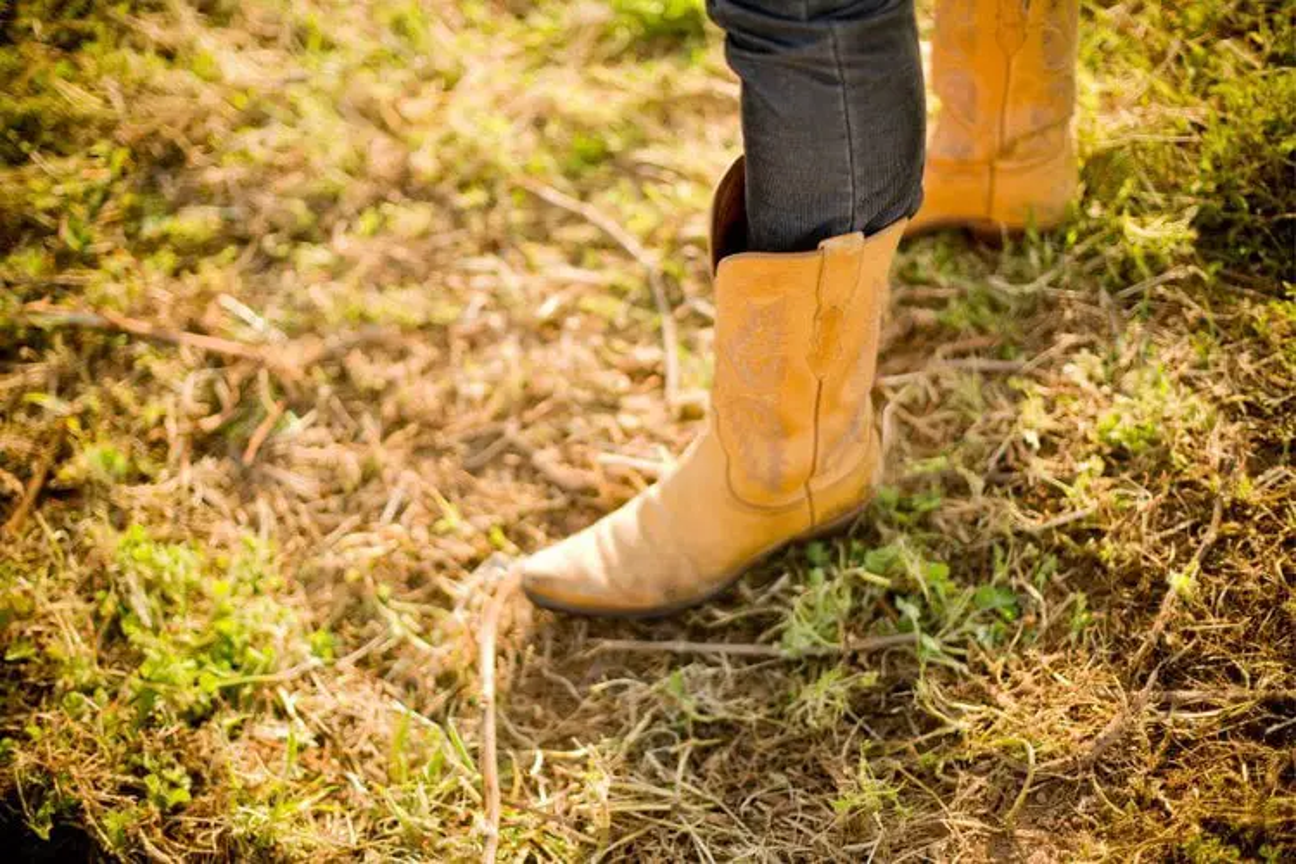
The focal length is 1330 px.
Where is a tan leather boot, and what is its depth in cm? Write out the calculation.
Pixel: (750, 432)
Edges: (629, 616), (899, 222)
Size in pixels = √((899 - 629)² + (616 - 222)²) = 478 px
Physical size ≈ 31.0 cm
Depth = focal length · physical size / size in pixels = 1330 · 31.0 / 478 = 86.3 cm
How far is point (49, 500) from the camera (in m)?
1.038
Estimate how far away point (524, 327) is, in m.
1.114
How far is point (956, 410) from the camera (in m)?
0.968
